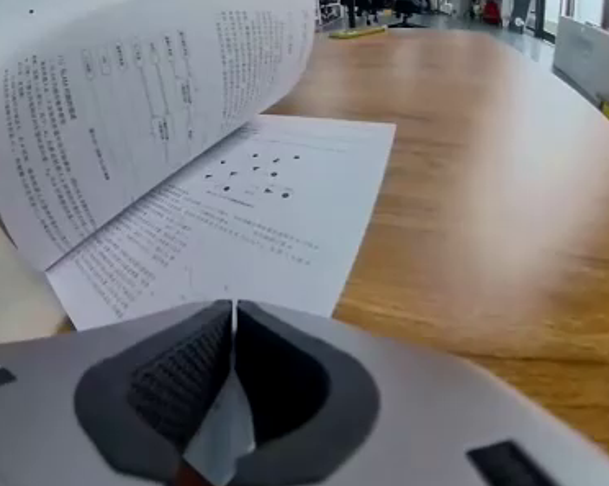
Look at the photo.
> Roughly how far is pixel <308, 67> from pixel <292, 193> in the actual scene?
It comes to 332 millimetres.
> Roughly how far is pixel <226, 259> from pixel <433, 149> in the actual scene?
It comes to 176 millimetres.
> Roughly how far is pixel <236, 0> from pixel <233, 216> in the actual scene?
It comes to 166 millimetres.
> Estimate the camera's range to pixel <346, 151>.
Looks like 191 millimetres.
